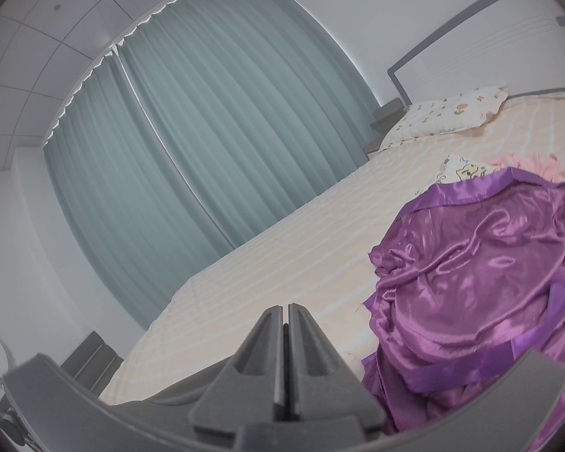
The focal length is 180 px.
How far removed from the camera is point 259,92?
1.11m

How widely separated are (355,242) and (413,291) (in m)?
0.24

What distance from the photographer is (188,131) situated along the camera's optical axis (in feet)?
3.74

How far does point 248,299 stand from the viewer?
0.45m

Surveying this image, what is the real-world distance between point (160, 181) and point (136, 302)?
141.4cm

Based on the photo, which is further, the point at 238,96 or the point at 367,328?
the point at 238,96

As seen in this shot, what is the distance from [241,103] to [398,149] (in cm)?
110.5

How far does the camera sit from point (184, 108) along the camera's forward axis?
1.09 m

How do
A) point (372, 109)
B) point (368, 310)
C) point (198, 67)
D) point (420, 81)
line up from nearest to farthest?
point (368, 310) < point (420, 81) < point (198, 67) < point (372, 109)

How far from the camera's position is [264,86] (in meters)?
1.10

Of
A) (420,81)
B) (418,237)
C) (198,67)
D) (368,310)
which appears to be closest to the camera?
(418,237)

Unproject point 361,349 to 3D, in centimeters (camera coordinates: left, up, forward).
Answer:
(-9.5, -15.0, 17.7)

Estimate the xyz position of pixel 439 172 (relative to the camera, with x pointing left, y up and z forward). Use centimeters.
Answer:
(-42.5, 13.7, 36.2)

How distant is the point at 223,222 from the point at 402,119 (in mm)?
1438

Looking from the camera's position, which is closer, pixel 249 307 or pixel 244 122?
pixel 249 307

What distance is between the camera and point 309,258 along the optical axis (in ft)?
1.49

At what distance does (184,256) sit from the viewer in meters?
1.41

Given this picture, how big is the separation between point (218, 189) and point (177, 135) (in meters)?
0.55

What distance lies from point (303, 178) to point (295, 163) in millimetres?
126

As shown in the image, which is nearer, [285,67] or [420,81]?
[420,81]

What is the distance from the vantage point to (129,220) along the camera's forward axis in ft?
4.21

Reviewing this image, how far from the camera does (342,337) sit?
20.8 centimetres

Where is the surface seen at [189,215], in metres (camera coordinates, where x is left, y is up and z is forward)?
(0.749, 0.075, 1.312)
